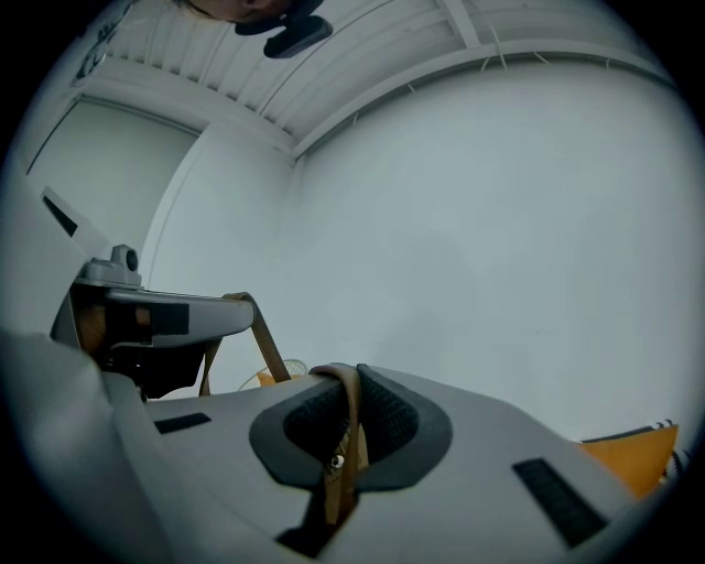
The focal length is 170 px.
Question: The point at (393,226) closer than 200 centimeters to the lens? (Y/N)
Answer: Y

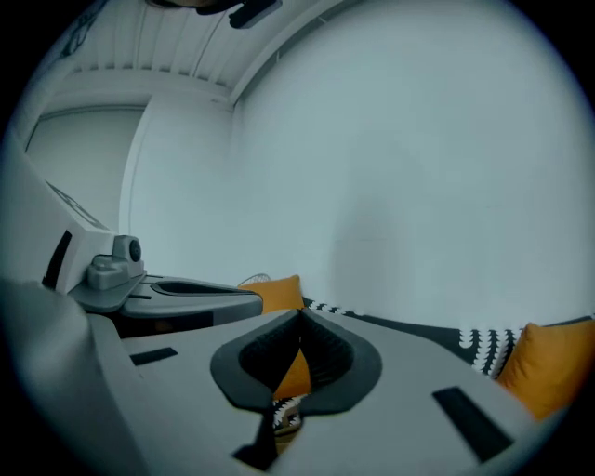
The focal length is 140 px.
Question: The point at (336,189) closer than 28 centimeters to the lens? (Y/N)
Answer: N

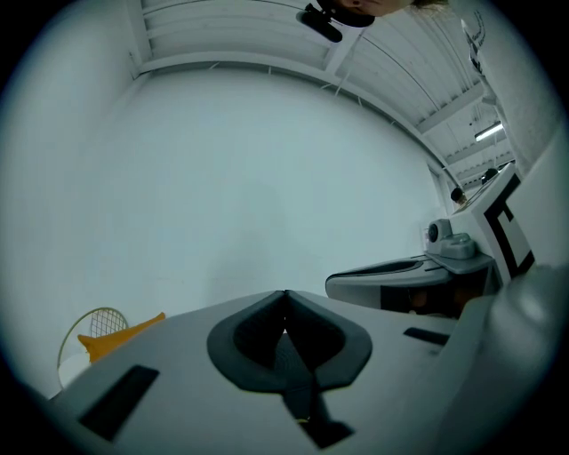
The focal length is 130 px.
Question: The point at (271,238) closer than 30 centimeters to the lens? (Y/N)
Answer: N

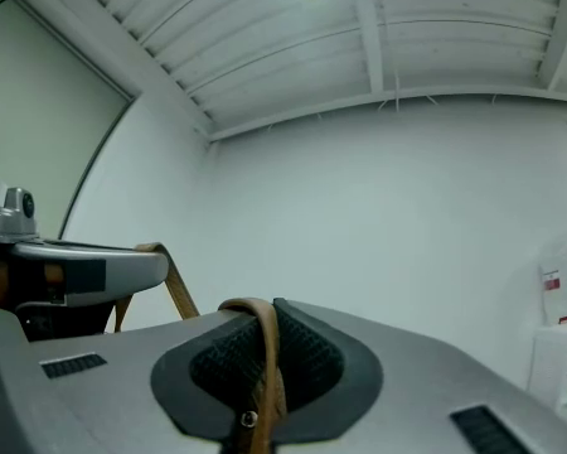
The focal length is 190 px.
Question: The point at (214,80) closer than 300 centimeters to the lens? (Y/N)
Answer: Y

